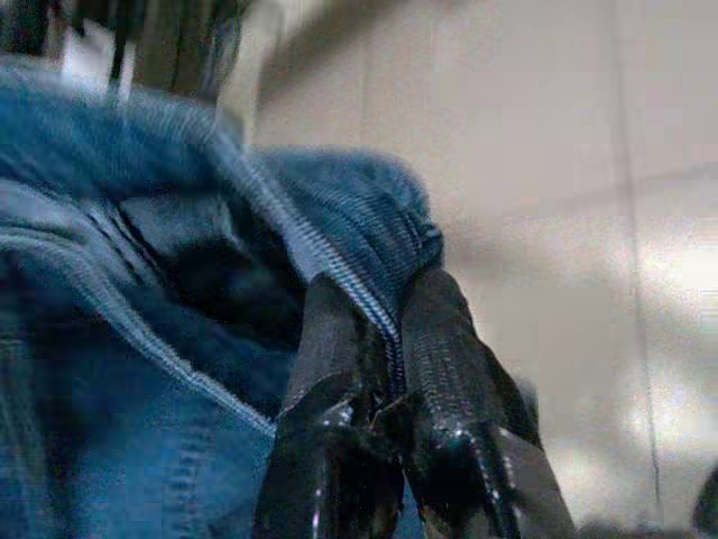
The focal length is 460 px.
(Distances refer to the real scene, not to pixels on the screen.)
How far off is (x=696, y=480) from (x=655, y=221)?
0.321 meters

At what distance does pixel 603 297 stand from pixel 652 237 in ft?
0.335

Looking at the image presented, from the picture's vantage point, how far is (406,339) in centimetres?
6.9

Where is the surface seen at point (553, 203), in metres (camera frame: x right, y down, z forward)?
(0.310, -0.098, 0.724)

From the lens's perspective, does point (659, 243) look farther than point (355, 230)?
Yes

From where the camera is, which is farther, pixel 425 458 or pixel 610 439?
pixel 610 439

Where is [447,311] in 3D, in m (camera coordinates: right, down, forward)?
(0.014, 0.008, 0.073)

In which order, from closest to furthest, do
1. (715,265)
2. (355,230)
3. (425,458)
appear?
(425,458)
(355,230)
(715,265)

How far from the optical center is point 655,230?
2.005 ft

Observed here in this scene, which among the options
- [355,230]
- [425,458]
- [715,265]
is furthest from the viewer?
[715,265]

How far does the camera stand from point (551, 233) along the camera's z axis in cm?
71.7

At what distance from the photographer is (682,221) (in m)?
0.591

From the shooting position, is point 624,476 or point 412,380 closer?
point 412,380

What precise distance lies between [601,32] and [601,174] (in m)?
0.242

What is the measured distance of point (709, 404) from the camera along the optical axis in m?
0.524

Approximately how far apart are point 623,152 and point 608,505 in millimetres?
486

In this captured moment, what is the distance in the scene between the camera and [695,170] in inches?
23.38

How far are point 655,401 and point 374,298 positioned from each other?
63.2 centimetres

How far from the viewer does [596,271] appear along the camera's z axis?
656 mm

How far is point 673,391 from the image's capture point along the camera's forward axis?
1.811 ft

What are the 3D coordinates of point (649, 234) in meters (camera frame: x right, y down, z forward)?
(0.396, -0.042, 0.617)

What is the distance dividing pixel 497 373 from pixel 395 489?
0.071 ft

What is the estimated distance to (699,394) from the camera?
533mm
